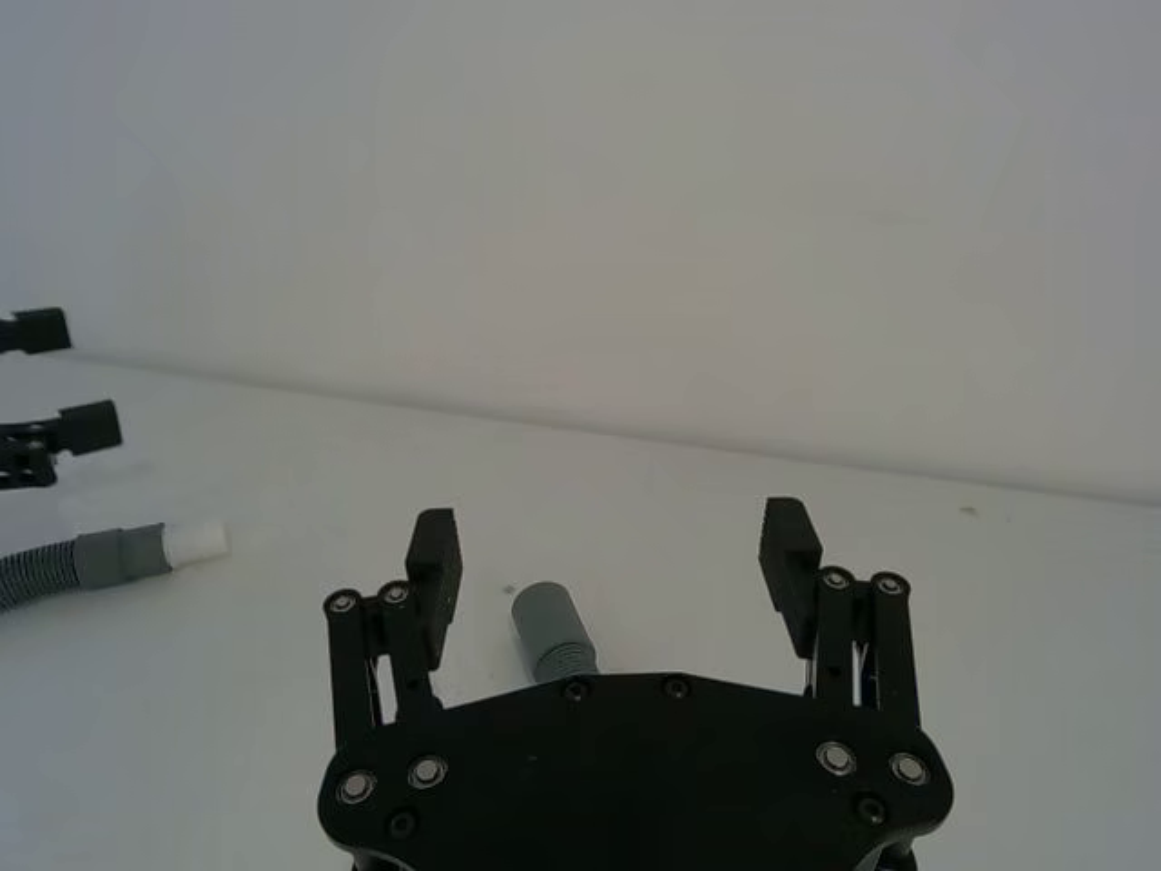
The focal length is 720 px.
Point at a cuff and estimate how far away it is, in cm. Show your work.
Location: (548, 630)
Edges: (519, 639), (582, 623)
Apparent size = √((582 - 519)² + (639 - 623)²) = 65 px
Real size ≈ 2.5 cm
Distance = focal length · real size / apparent size = 720 · 2.5 / 65 = 27.7 cm
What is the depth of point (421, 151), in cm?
37.2
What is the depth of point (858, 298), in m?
0.357
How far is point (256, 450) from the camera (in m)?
0.418
